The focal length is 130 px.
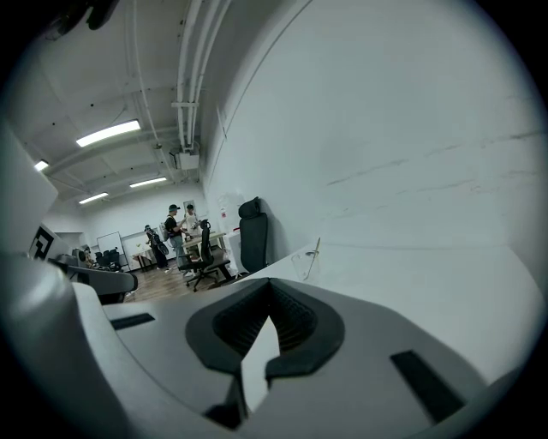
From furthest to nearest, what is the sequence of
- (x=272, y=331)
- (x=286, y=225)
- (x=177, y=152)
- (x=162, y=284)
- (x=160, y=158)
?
(x=160, y=158) > (x=177, y=152) > (x=162, y=284) > (x=286, y=225) > (x=272, y=331)

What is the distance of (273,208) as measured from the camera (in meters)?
1.035

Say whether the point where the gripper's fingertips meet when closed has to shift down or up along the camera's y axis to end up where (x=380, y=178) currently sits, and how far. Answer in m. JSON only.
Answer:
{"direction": "up", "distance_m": 0.187}

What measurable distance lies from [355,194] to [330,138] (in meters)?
0.273

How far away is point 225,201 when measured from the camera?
146.2 centimetres

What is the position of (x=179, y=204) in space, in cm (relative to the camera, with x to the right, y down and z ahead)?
(-344.2, -39.6, 415.7)

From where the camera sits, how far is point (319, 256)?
1.833 feet

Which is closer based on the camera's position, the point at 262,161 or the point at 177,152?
the point at 262,161

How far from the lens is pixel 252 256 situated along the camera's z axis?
1.133m

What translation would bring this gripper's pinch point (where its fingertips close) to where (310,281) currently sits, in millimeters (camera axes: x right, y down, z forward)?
(125, 157, 270)

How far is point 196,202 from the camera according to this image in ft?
14.760

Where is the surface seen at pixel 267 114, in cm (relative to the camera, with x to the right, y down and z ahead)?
(-4.0, -72.2, 79.3)

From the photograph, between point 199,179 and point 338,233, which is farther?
point 199,179

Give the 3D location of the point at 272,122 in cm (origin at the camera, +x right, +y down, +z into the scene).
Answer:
(-0.3, -63.6, 77.5)

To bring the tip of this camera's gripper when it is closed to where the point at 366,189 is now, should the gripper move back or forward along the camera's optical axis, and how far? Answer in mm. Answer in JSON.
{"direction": "forward", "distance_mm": 337}

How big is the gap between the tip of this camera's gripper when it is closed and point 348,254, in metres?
0.514

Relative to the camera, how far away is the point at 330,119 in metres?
0.471

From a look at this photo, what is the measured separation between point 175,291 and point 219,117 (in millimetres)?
3135

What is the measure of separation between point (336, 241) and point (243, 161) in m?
1.157

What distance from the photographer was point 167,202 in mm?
3966

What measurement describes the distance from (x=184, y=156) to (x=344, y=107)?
3.616 m

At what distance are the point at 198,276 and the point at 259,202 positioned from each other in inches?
81.65

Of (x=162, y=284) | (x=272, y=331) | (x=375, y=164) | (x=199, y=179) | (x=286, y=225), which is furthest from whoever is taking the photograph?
(x=199, y=179)

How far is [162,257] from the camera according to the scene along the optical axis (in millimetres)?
3736

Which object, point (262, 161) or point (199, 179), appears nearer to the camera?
point (262, 161)

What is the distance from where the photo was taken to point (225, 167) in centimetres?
186.4

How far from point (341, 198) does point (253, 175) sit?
0.842m
